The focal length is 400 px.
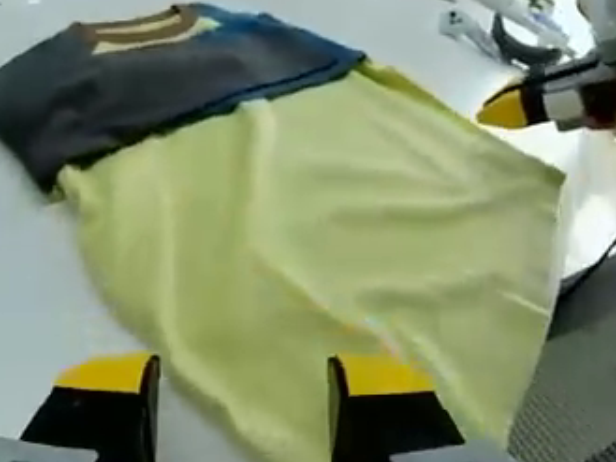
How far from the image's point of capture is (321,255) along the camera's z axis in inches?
7.64

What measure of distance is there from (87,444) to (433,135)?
1.067 feet

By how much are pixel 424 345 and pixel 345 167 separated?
0.124 m

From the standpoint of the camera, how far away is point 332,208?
0.720 ft

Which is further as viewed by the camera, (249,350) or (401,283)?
(401,283)

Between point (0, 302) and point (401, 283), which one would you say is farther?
point (401, 283)

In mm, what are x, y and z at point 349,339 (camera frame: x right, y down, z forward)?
(18, 46, 166)

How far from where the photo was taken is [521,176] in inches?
12.74

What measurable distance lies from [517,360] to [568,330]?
0.068 metres

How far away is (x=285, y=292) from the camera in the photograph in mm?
173

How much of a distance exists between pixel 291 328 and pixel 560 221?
273 millimetres

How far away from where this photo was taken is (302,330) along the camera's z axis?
0.162m

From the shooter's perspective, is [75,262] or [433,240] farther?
[433,240]

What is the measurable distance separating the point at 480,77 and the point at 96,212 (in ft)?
1.792

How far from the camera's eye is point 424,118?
34.1cm

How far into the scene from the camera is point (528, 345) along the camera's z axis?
7.66 inches

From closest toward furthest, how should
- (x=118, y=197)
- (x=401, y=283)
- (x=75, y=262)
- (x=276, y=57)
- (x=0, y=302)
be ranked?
(x=0, y=302) < (x=75, y=262) < (x=118, y=197) < (x=401, y=283) < (x=276, y=57)

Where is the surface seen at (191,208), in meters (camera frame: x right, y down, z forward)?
(-0.056, -0.011, 0.188)

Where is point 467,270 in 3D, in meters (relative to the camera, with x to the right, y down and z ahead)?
(0.093, 0.024, 0.219)

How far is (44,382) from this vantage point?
11.2 cm

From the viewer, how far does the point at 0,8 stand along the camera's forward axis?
0.291 meters

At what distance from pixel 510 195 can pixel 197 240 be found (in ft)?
0.819

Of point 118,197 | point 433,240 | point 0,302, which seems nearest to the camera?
point 0,302
